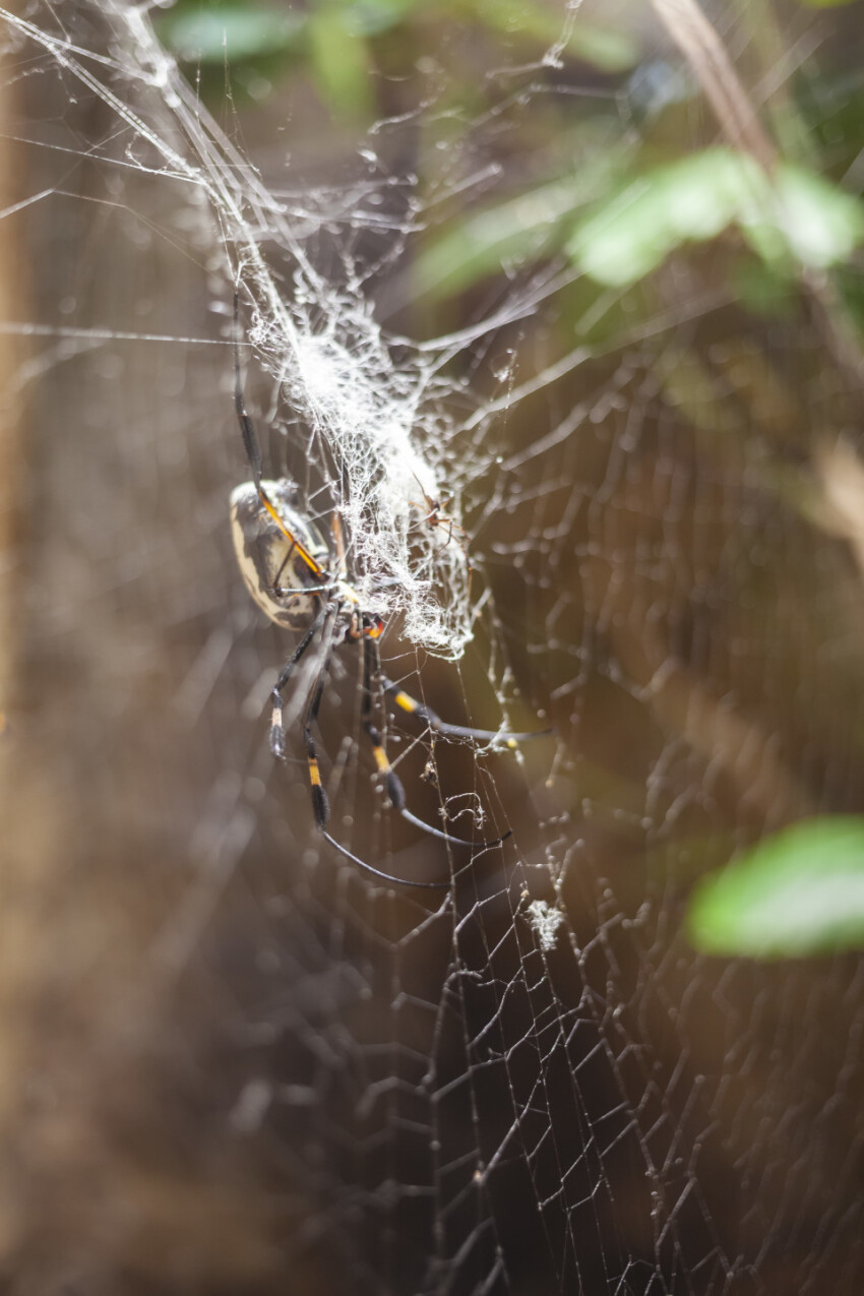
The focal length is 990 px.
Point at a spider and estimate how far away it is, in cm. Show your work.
Pixel: (319, 613)
Endpoints: (236, 307), (433, 882)
Apparent span = √((433 − 236)² + (882 − 307)²) = 608 px
Real span ≈ 9.0 cm
Depth = focal length × real span / apparent span = 990 × 9.0 / 608 = 14.7 cm
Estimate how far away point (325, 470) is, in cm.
14.9
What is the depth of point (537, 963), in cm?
13.0
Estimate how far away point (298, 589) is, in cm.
14.4
